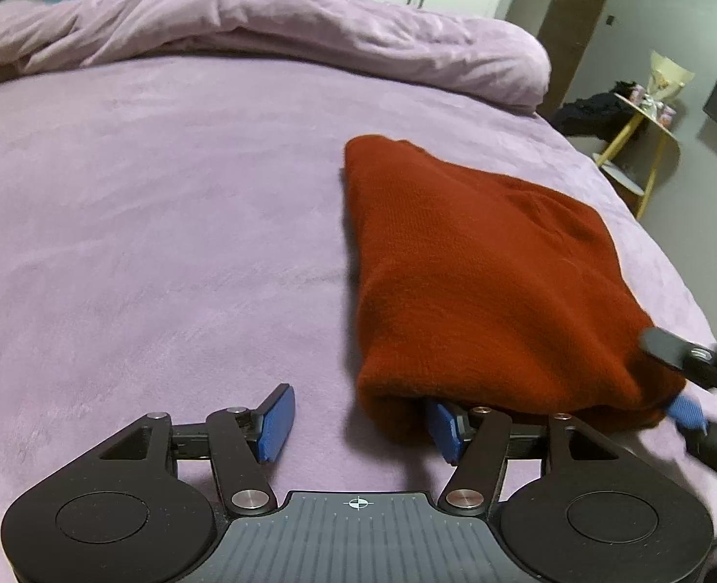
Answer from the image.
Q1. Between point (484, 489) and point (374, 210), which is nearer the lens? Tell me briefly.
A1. Point (484, 489) is closest.

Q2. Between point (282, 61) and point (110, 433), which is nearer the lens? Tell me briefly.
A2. Point (110, 433) is closest.

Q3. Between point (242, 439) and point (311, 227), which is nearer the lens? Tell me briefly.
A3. Point (242, 439) is closest.

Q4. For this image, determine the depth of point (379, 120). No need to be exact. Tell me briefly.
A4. It's roughly 0.43 metres from the lens.

